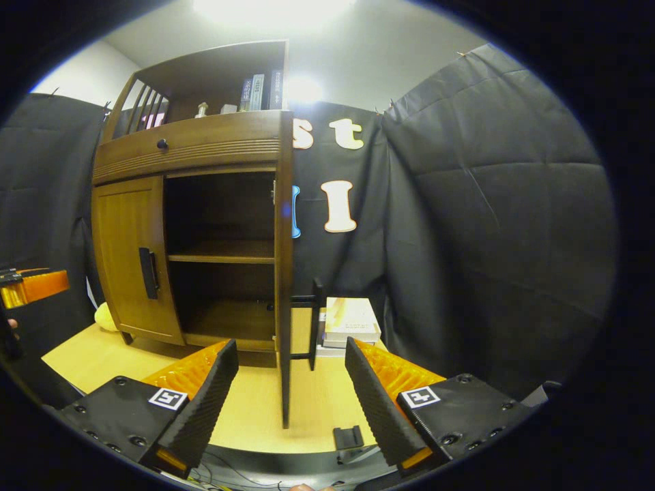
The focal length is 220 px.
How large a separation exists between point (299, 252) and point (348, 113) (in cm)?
104.9

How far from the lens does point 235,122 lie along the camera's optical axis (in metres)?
0.383

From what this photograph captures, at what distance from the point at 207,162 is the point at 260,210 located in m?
0.396

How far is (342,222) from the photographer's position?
94.4 centimetres

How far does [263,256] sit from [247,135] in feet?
1.045

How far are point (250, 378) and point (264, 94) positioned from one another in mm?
947

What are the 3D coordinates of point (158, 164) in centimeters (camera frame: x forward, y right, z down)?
(36.0, -37.8, -22.1)

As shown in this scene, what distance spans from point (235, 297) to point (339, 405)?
635 mm

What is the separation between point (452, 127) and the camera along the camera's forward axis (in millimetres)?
697

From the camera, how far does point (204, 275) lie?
0.778 m

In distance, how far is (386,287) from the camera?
1022mm

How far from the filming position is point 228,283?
808mm

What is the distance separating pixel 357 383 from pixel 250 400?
0.484 meters

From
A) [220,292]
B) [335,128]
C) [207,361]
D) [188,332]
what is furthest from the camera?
[335,128]

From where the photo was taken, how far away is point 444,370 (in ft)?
2.358

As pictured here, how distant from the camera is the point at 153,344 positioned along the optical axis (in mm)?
513

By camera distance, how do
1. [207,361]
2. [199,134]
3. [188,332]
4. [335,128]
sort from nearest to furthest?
[207,361], [199,134], [188,332], [335,128]

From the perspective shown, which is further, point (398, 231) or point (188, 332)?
point (398, 231)

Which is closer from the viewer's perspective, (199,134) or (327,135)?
(199,134)

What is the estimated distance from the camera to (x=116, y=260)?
0.367 meters

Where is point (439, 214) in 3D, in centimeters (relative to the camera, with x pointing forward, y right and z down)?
(84.7, 48.5, -15.0)

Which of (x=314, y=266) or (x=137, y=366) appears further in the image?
(x=314, y=266)

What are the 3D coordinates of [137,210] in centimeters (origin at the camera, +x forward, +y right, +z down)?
(36.3, -43.9, -10.1)
